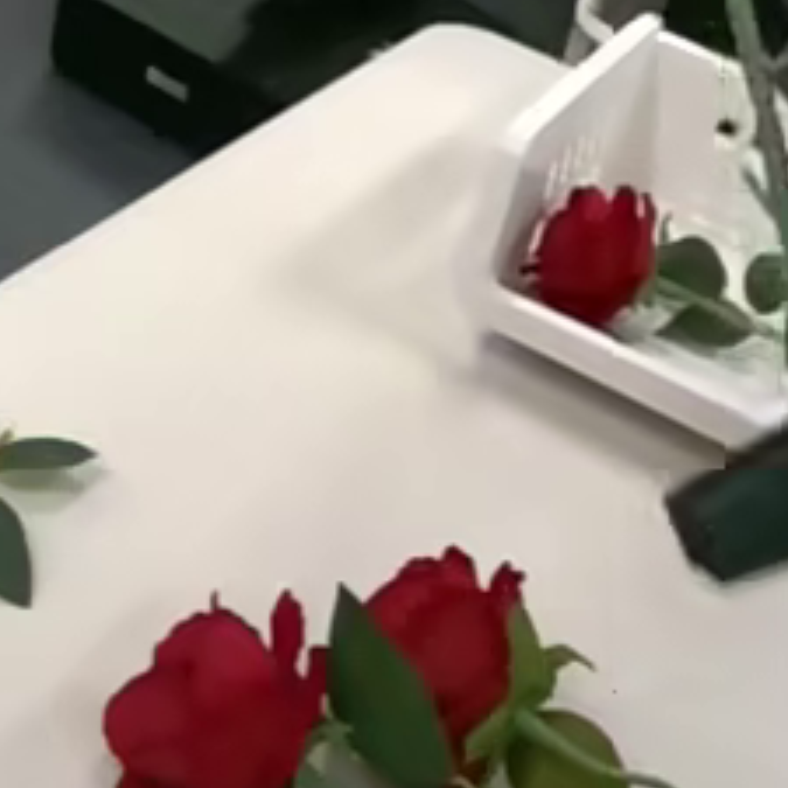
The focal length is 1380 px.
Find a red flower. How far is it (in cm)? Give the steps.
Position in the image: (218, 723)
Opposite edges: (158, 652), (289, 783)
Size in the image = √((289 - 158)² + (783 - 652)²) = 185 px
Actual size ≈ 6.1 cm
Distance = focal length × actual size / size in the image = 1380 × 6.1 / 185 = 45.5 cm
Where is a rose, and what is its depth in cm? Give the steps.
Position in the image: (457, 639)
Opposite edges: (422, 558), (507, 695)
Size in the image = √((507 - 422)² + (695 - 558)²) = 161 px
Actual size ≈ 6.0 cm
Distance = focal length × actual size / size in the image = 1380 × 6.0 / 161 = 51.4 cm
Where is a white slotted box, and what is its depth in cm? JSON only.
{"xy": [681, 124], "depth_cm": 91.8}
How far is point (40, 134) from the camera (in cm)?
231.5
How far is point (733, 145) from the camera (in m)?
0.907
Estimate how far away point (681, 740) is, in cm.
56.0
